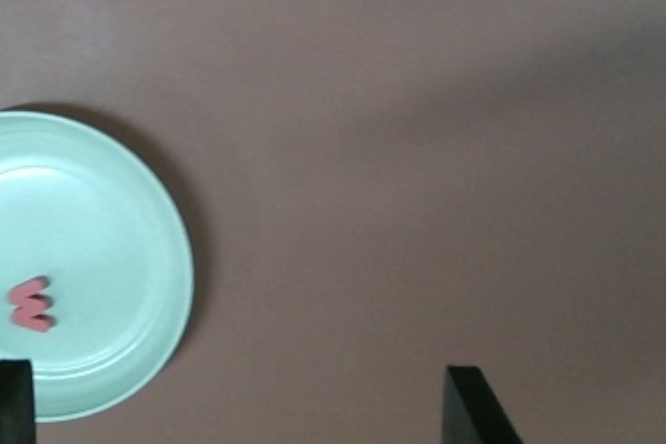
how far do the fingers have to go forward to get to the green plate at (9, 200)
27.1 centimetres

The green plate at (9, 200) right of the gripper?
no

